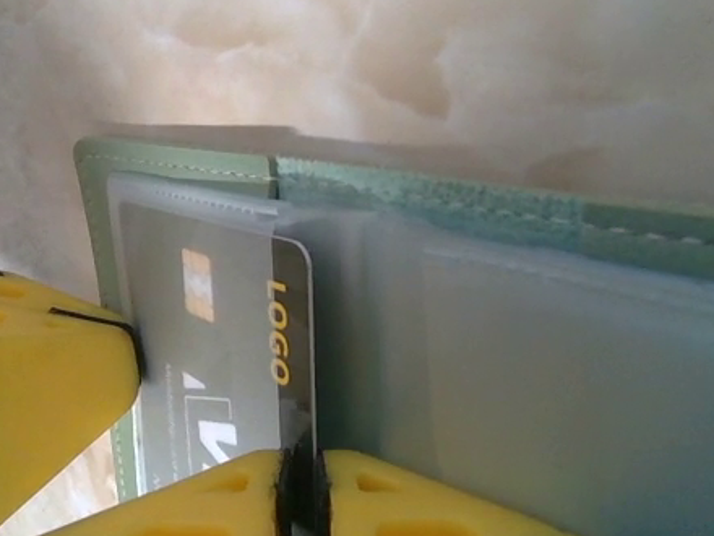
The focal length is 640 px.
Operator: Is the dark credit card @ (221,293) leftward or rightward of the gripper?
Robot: left
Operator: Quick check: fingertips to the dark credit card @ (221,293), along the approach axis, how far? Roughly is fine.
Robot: about 2 centimeters
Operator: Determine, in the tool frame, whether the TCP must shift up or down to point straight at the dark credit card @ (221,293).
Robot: up
